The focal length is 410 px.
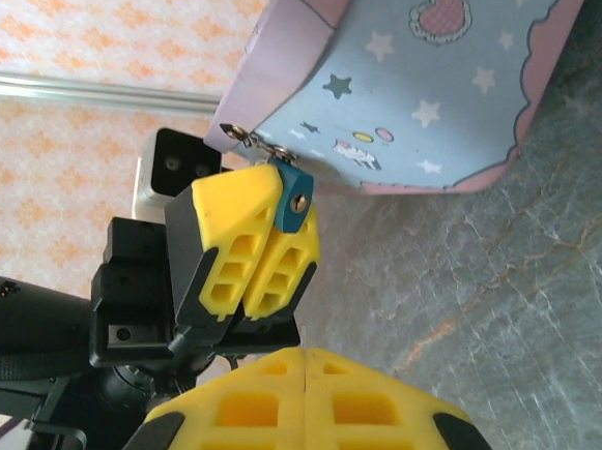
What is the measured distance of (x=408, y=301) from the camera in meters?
0.243

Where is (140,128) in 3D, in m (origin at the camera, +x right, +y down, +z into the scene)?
(-0.339, -0.204, 0.854)

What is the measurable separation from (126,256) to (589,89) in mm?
197

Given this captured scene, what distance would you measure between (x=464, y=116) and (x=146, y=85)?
86.1 centimetres

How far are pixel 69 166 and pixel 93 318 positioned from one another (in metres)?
0.730

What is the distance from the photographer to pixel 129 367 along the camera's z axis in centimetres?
21.5

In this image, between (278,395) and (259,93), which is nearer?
(278,395)

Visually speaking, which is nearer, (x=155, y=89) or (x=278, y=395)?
(x=278, y=395)

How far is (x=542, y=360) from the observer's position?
15.2cm

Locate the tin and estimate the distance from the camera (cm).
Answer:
[438, 75], 10.7 cm

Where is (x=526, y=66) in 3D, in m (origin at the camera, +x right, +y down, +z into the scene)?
(0.063, -0.045, 0.111)

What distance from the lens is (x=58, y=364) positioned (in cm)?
21.6

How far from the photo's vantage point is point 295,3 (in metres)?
0.097

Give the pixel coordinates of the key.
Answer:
(304, 334)

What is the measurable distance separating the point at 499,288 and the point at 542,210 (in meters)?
0.039

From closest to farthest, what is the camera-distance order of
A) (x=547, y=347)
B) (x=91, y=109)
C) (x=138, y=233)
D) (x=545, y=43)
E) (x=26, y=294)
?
(x=545, y=43) < (x=547, y=347) < (x=138, y=233) < (x=26, y=294) < (x=91, y=109)

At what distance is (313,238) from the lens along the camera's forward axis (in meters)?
0.173

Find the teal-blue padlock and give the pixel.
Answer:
[295,202]

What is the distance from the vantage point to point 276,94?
122 millimetres

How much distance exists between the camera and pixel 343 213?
13.51 inches
